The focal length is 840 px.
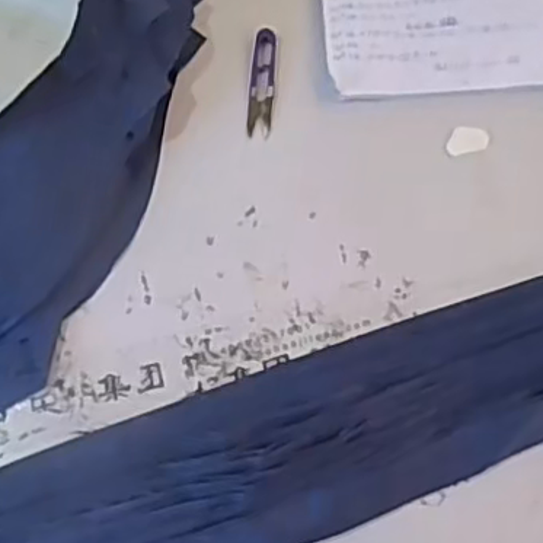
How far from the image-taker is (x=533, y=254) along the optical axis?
70.3 cm

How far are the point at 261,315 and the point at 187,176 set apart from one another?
14.1 cm

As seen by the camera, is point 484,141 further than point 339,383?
Yes

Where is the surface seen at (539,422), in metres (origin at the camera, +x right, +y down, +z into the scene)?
(0.205, 0.116, 0.641)

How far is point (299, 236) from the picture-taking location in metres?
0.722

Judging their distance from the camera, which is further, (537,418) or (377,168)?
(377,168)

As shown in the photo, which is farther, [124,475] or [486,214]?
[486,214]

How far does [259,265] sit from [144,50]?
205 mm

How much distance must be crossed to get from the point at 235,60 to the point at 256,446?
0.356 metres

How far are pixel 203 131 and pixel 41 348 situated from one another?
0.234 meters

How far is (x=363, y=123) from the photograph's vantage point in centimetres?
75.0

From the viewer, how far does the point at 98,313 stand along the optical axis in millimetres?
701

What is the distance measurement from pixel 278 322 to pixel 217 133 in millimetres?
182

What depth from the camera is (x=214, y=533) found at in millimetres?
616

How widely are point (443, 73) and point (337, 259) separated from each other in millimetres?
203

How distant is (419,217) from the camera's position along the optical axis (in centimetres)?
72.2

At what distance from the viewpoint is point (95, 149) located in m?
0.696

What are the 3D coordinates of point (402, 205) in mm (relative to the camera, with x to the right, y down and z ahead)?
(113, -56, 725)

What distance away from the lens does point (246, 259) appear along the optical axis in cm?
71.7

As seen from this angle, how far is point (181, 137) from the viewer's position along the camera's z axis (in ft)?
2.461

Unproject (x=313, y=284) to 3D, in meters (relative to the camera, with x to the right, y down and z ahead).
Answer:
(0.036, 0.011, 0.708)
